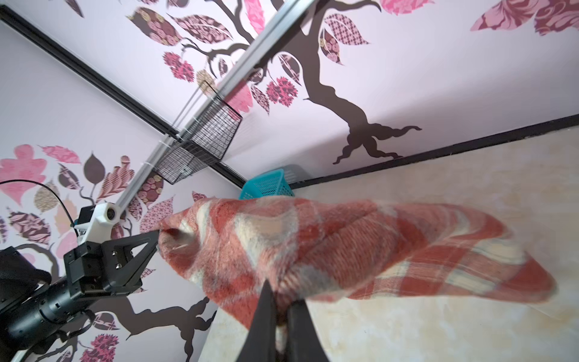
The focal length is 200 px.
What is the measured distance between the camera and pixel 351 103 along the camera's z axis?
48.2cm

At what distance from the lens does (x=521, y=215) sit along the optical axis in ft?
1.054

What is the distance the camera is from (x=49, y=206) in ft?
1.806

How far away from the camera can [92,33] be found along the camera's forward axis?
53.2 centimetres

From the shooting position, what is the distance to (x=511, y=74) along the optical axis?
34.6 cm

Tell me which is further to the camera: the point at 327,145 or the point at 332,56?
the point at 327,145

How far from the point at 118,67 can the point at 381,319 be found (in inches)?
35.42

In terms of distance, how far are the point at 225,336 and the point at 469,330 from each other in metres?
0.629

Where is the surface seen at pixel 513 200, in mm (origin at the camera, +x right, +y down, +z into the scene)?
(384, 39, 338)

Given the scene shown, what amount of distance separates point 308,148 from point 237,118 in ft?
0.774

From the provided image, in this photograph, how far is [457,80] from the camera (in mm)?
377

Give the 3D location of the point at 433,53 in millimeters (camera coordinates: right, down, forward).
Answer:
(267, -202, 359)

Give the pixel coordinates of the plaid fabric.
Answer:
(345, 251)

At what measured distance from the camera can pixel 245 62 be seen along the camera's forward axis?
1.462 ft

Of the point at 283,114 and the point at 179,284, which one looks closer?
the point at 283,114

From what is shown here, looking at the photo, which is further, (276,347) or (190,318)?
(190,318)

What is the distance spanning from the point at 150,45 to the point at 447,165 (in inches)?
29.71

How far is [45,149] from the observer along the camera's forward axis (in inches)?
22.08
